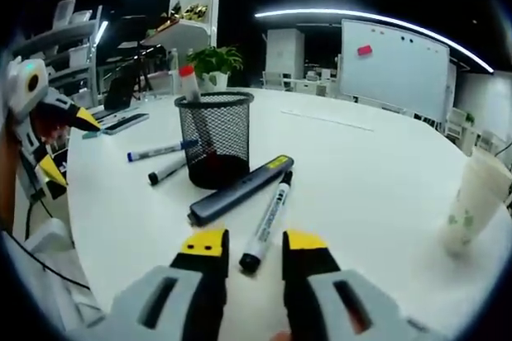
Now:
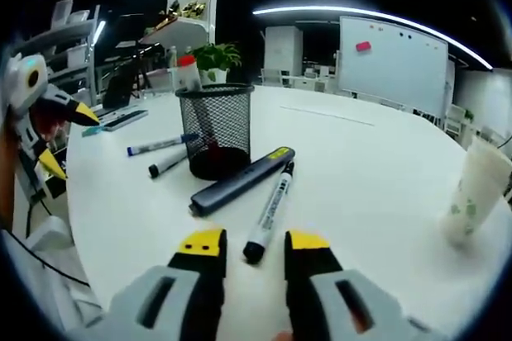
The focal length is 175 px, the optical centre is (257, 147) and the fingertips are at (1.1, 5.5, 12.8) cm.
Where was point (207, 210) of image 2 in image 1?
[205, 221]
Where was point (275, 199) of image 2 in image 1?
[272, 210]
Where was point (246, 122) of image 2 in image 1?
[244, 132]
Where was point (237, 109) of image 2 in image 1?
[236, 119]
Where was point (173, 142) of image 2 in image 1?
[172, 148]
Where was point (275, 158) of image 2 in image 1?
[274, 168]
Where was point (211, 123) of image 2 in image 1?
[210, 133]
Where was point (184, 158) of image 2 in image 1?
[184, 166]
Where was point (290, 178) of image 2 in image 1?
[288, 188]
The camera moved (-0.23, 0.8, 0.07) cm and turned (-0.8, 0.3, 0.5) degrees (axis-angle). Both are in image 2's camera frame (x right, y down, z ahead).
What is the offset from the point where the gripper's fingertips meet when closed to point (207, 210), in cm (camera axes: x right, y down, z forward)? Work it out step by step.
Same point in image 1: (205, 221)
Lens distortion: small
Without the rotation = (205, 221) rotated by (0.8, -0.3, -0.5) degrees = (205, 219)
Disparity in y = 219 - 210 = 9 px, too small to triangulate
Estimated depth: about 13.8 cm
Right of the camera: about -4.3 cm
Down from the camera: about 5.5 cm
Offset = (right, down, depth) - fingertips = (-4.3, 5.5, 13.8) - (1.1, 5.5, 12.8) = (-5.4, 0.0, 1.0) cm
Between the fingers? no
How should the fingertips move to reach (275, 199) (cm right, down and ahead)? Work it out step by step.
Same point in image 1: (272, 210)
Lens distortion: small
Without the rotation = (272, 210) rotated by (0.8, -0.3, -0.5) degrees = (272, 207)
Disparity in y = 207 - 199 = 8 px, too small to triangulate
Estimated depth: about 14.9 cm
Right of the camera: about 1.5 cm
Down from the camera: about 4.6 cm
Offset = (right, down, depth) - fingertips = (1.5, 4.6, 14.9) - (1.1, 5.5, 12.8) = (0.4, -0.9, 2.1) cm
Between the fingers? no
